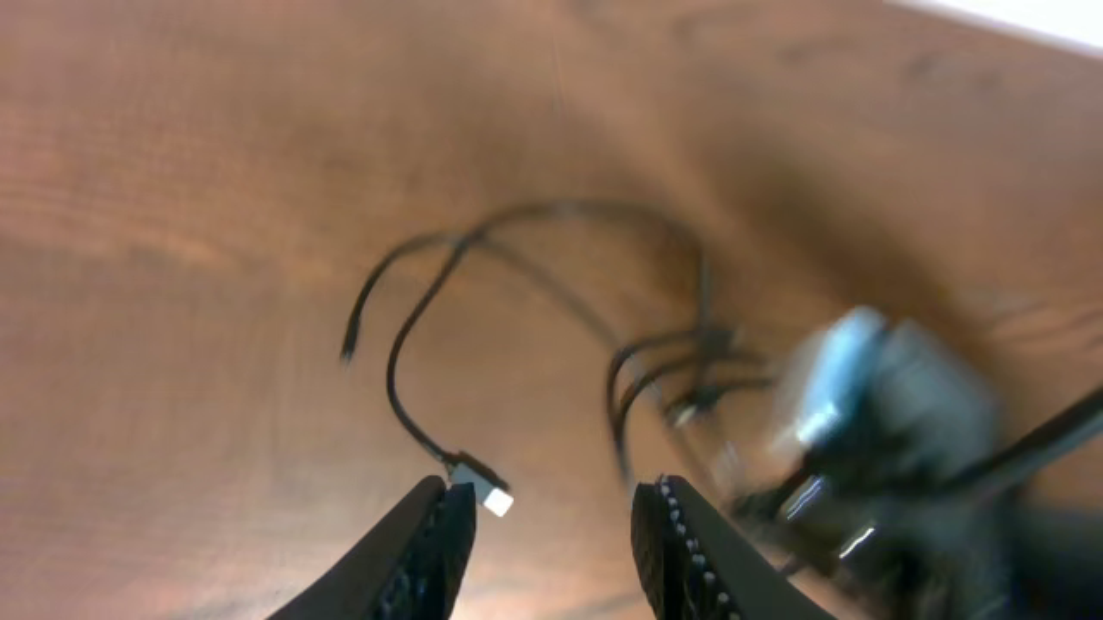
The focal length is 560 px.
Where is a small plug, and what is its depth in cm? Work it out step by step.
Pixel: (488, 488)
Endpoints: (452, 462), (511, 505)
Size in pixels = √((511 - 452)² + (505 - 462)²) = 73 px
Physical size ≈ 4.5 cm
Depth = focal length × physical size / size in pixels = 560 × 4.5 / 73 = 34.5 cm
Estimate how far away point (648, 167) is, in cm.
43.0
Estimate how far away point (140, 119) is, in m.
0.346
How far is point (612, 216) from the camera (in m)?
0.413
